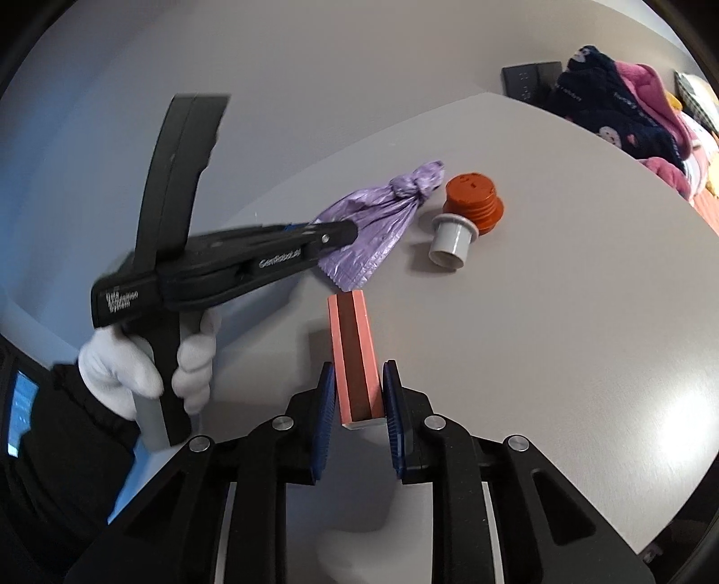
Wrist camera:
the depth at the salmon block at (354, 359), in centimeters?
Roughly 11.9 centimetres
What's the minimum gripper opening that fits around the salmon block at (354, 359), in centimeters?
Roughly 1.8 centimetres
